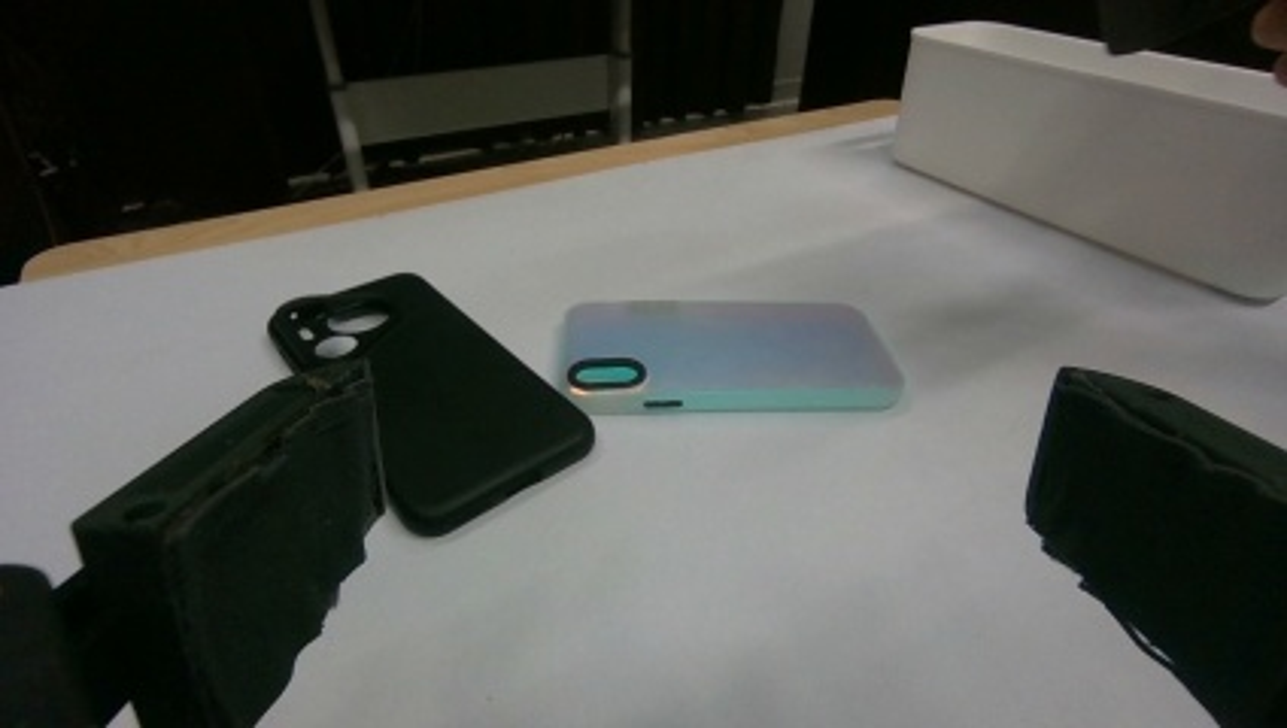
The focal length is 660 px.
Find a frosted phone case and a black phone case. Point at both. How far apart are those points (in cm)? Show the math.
Frosted phone case: at (660, 356), depth ≈ 28.8 cm
Black phone case: at (484, 432), depth ≈ 24.8 cm
Difference in the image plane ≈ 7.3 cm
Depth difference = 28.8 - 24.8 = 4.0 cm
Distance = √(difference in the image plane² + depth difference²) = √(7.3² + 4.0²) = 8.3 cm
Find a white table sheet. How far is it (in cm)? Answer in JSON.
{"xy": [778, 568], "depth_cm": 21.4}
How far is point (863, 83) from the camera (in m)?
1.41
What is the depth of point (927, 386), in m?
0.29
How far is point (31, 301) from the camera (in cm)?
32.7
